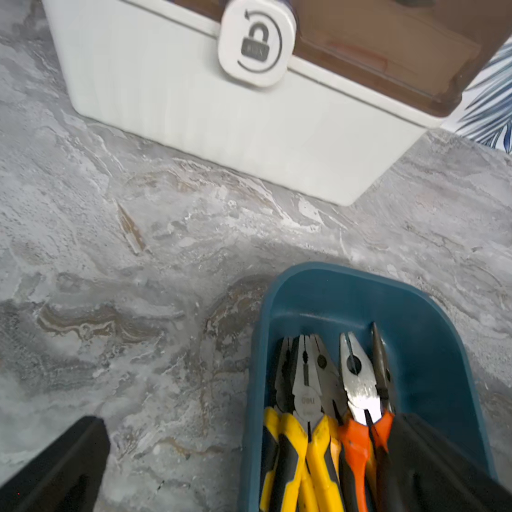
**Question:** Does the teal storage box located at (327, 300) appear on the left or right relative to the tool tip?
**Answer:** right

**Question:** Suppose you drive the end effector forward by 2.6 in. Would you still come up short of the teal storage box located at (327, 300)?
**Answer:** yes

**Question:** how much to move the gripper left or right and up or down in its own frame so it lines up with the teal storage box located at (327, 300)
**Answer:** right: 2.6 in, then down: 2.4 in

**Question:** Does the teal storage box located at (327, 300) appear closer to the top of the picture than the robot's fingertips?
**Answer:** yes

